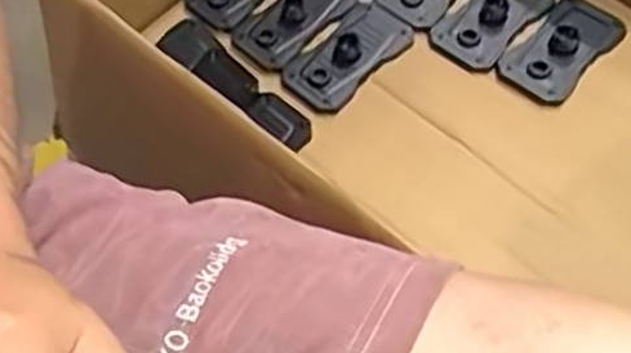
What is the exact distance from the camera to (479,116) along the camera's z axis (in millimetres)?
697

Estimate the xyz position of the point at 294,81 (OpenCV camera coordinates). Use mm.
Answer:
(-18, -78, 708)

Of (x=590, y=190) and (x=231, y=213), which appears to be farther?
(x=590, y=190)

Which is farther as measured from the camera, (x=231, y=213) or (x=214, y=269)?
(x=231, y=213)

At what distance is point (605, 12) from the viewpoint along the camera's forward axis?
0.749m

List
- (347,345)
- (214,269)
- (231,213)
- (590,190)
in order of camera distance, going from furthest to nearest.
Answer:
(590,190), (231,213), (214,269), (347,345)

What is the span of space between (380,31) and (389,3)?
0.031 m

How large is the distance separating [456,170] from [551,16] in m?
0.166

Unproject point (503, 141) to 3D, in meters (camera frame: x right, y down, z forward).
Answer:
(0.145, -0.028, 0.684)

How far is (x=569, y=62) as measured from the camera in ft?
2.359

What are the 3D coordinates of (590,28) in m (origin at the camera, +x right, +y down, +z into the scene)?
(0.225, -0.121, 0.729)

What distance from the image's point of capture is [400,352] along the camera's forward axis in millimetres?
328

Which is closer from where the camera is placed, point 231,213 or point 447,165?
point 231,213

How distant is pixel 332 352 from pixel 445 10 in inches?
18.90

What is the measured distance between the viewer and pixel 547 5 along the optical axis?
747 mm

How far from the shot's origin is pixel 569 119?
2.287 feet

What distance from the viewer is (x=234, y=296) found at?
363 mm

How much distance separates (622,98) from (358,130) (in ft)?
0.691

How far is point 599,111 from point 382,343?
0.435 meters

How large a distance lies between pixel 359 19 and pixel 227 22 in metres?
0.114

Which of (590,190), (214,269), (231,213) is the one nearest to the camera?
(214,269)

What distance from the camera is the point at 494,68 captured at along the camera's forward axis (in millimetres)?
717

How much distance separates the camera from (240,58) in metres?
0.726
